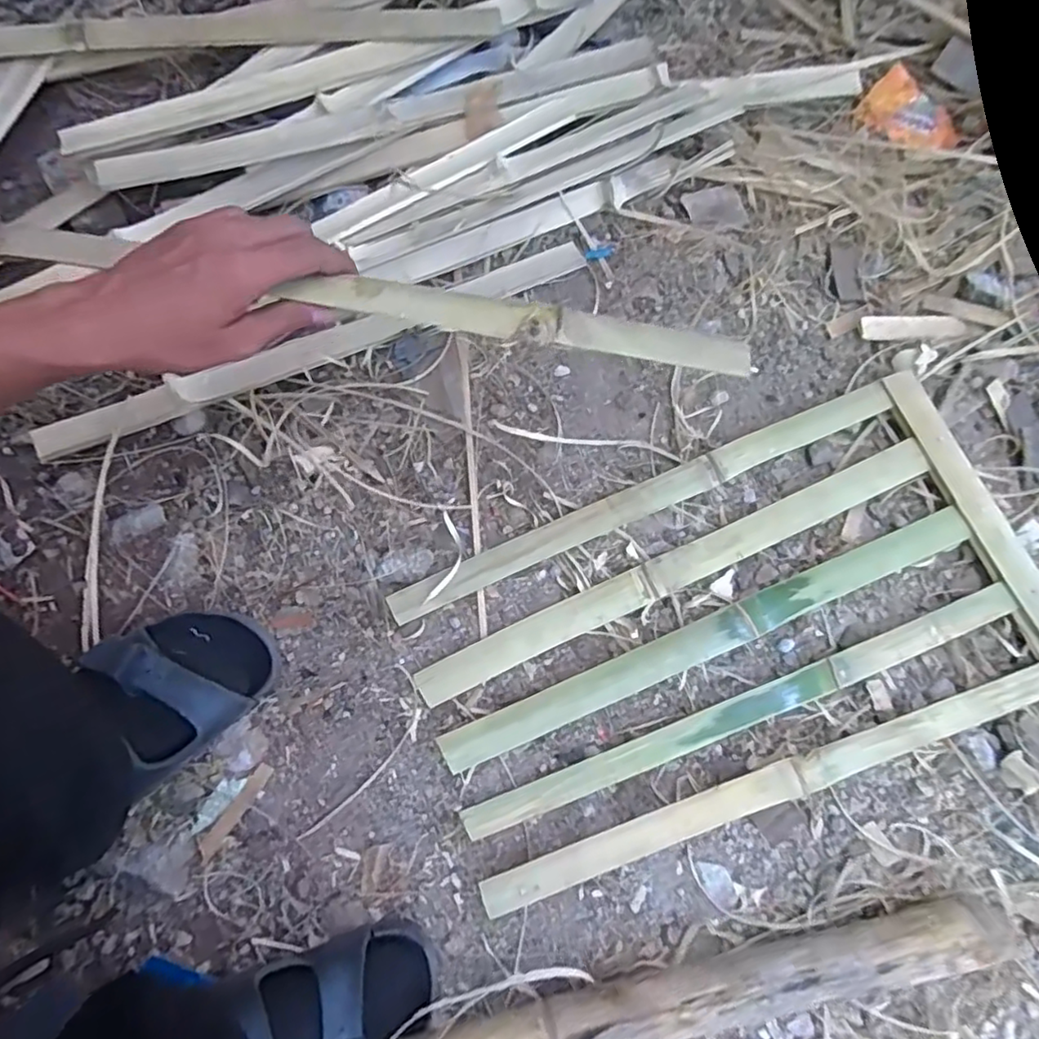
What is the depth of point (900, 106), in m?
0.59
